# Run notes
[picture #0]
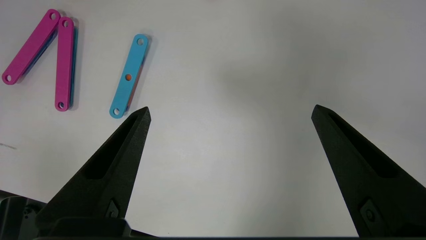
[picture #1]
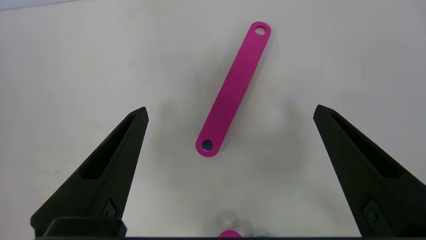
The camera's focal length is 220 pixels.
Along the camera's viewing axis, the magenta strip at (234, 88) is 7.1 inches out.
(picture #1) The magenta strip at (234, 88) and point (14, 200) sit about 7.9 inches from each other.
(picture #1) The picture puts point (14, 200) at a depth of 6.9 inches.
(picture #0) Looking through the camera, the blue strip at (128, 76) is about 11.8 inches away.
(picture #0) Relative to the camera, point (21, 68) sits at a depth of 12.0 inches.
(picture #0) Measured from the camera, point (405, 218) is 2.5 inches away.
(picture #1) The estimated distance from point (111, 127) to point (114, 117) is 0.4 inches.
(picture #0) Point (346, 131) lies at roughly 4.0 inches from the camera.
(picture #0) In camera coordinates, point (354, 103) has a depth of 11.2 inches.
